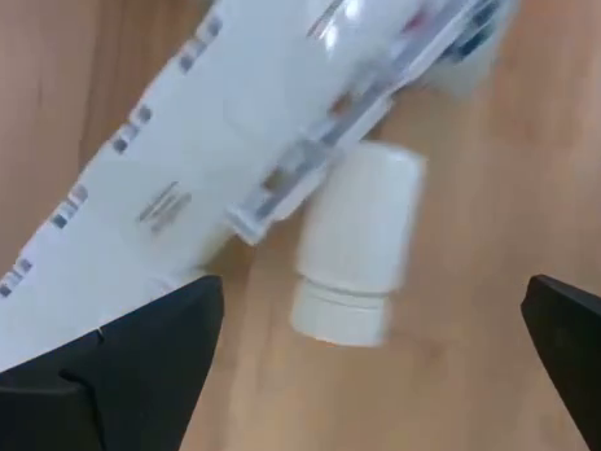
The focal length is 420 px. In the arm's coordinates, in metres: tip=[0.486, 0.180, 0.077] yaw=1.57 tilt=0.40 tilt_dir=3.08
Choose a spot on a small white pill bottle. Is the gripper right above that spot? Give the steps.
Small white pill bottle: pixel (360, 259)
Where the gripper would land: (367, 280)
Gap right in the picture ≈ -0.003 m
Gap up in the picture ≈ 0.008 m
Picture right, in the arm's axes = (cos(yaw), sin(yaw)) = (cos(1.57), sin(1.57)) = (0.001, 1.000)
Picture up, in the arm's axes = (-sin(yaw), cos(yaw)) = (-1.000, 0.001)
Move = gap right × picture right + gap up × picture up = -0.003 × (0.001, 1.000) + 0.008 × (-1.000, 0.001) = (-0.008, -0.003) m
Goal = tip + move = (0.486, 0.180) + (-0.008, -0.003) = (0.478, 0.177) m
Distance to move = √((-0.008)² + (-0.003)²) = 0.009 m
Lined up (within 0.02 m)? 0.009 < 0.02, so yes
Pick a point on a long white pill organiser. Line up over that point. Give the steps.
Long white pill organiser: pixel (232, 150)
Where the gripper would land: (367, 280)
Gap right in the picture ≈ -0.047 m
Gap up in the picture ≈ 0.045 m
Picture right, in the arm's axes = (cos(yaw), sin(yaw)) = (cos(1.57), sin(1.57)) = (0.001, 1.000)
Picture up, in the arm's axes = (-sin(yaw), cos(yaw)) = (-1.000, 0.001)
Move = gap right × picture right + gap up × picture up = -0.047 × (0.001, 1.000) + 0.045 × (-1.000, 0.001) = (-0.045, -0.047) m
Goal = tip + move = (0.486, 0.180) + (-0.045, -0.047) = (0.441, 0.133) m
Distance to move = √((-0.045)² + (-0.047)²) = 0.065 m
Lined up already (within 0.02 m)? 0.065 ≥ 0.02, so no
